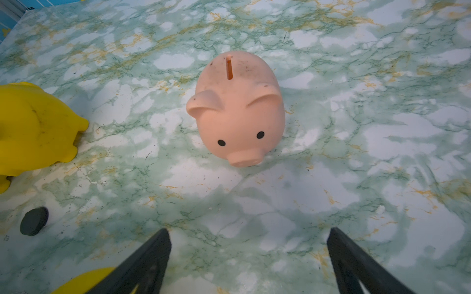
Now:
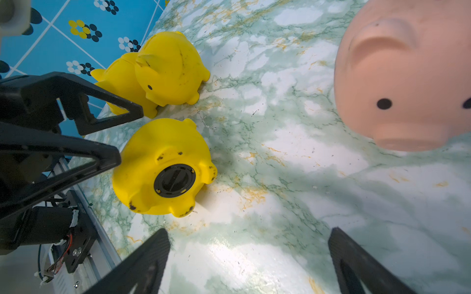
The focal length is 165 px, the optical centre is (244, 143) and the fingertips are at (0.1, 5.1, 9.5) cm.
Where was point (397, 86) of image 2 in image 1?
[223, 132]
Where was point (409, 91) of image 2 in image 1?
[230, 134]
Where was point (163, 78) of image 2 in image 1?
[10, 143]
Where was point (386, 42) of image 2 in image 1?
[204, 108]
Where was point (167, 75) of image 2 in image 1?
[15, 139]
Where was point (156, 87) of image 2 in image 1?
[2, 156]
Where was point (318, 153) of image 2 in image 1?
[208, 179]
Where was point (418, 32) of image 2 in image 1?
[222, 99]
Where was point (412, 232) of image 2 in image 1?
[272, 215]
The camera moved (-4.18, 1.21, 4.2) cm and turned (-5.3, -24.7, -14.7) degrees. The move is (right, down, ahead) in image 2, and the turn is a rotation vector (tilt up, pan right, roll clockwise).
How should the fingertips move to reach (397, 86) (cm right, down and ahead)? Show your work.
Match in image 1: (223, 132)
Lens distortion: small
With the camera's turn undone = (223, 132) rotated by (5.3, 24.7, 14.7) degrees = (301, 120)
Parallax in x = 301 - 397 = -96 px
Pixels from centre = 301 - 244 = 57 px
Depth = (focal length * move right - pixels from centre * move ahead) / parallax = (165 * (-4.18) - 57 * 4.2) / (-96) = (-689.7 - 239.4) / (-96) = -929.1 / (-96) = 9.7 cm
Right of the camera: about 9.0 cm
Down from the camera: about -3.1 cm
From the fingertips = (right, down, depth) - fingertips = (9.0, -3.1, 9.7) - (0.1, 5.1, 9.5) = (8.9, -8.2, 0.2) cm
Between the fingers? no
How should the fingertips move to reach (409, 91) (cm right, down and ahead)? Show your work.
Match in image 1: (230, 134)
Lens distortion: small
With the camera's turn undone = (230, 134) rotated by (5.3, 24.7, 14.7) degrees = (308, 124)
Parallax in x = 308 - 409 = -101 px
Pixels from centre = 308 - 244 = 64 px
Depth = (focal length * move right - pixels from centre * move ahead) / parallax = (165 * (-4.18) - 64 * 4.2) / (-101) = (-689.7 - 268.8) / (-101) = -958.5 / (-101) = 9.5 cm
Right of the camera: about 9.5 cm
Down from the camera: about -2.8 cm
From the fingertips = (right, down, depth) - fingertips = (9.5, -2.8, 9.5) - (0.1, 5.1, 9.5) = (9.4, -7.9, 0.0) cm
Between the fingers? no
